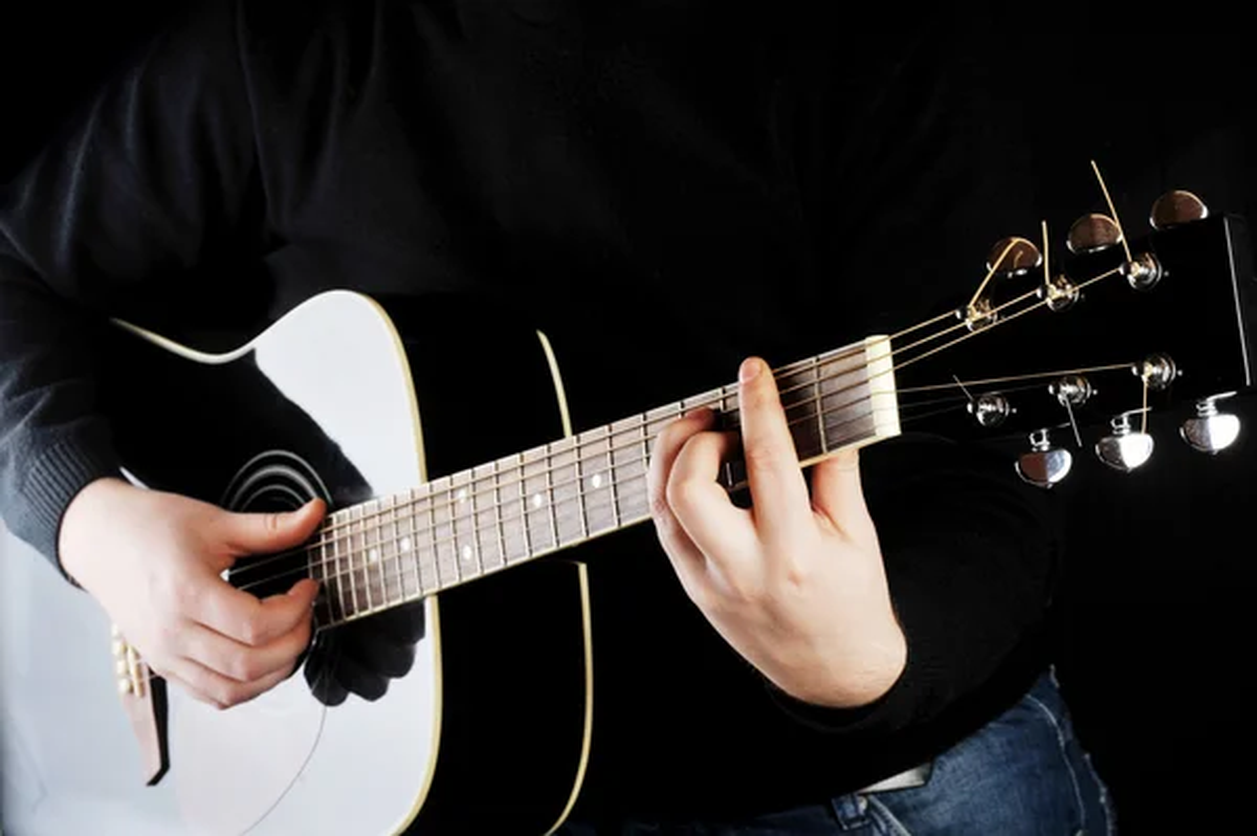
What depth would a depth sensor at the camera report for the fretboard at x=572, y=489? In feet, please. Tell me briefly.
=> The fretboard at x=572, y=489 sits about 4.2 feet away.
